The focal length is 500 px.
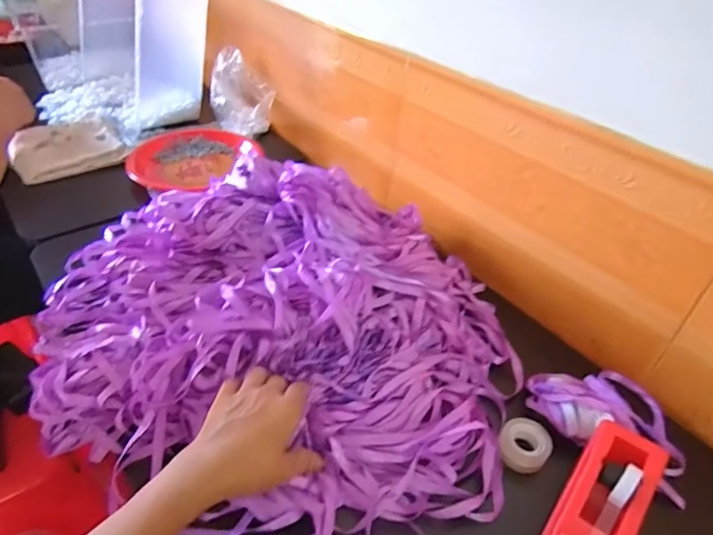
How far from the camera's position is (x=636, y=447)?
44.7 cm

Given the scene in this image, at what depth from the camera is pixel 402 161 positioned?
79.7 centimetres

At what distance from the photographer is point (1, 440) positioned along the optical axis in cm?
77.4

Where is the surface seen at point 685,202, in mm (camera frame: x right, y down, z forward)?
(319, -63, 488)

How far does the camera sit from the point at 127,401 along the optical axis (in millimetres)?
492

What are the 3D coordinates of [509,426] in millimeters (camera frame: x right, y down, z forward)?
(155, 160, 509)

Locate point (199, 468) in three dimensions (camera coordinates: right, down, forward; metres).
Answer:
(-0.118, 0.151, 0.378)

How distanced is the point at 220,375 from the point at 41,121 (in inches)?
35.69

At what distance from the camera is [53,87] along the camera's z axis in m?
1.177

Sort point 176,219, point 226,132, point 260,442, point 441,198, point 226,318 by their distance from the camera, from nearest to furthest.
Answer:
point 260,442, point 226,318, point 176,219, point 441,198, point 226,132

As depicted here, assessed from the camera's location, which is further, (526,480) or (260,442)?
(526,480)

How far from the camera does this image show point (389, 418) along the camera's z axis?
19.12 inches

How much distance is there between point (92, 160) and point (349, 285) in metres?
0.671

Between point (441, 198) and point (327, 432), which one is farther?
point (441, 198)

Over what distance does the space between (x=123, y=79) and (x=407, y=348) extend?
1072 millimetres

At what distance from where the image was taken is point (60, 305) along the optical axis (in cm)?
61.1

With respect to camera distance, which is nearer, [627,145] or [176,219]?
[627,145]

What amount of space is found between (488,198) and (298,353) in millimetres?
347

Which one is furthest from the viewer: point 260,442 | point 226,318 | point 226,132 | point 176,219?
point 226,132

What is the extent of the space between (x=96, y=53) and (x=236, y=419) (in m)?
1.118

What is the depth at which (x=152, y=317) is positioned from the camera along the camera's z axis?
54.9cm

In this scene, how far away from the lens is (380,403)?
488 mm

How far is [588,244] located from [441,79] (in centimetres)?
28.6
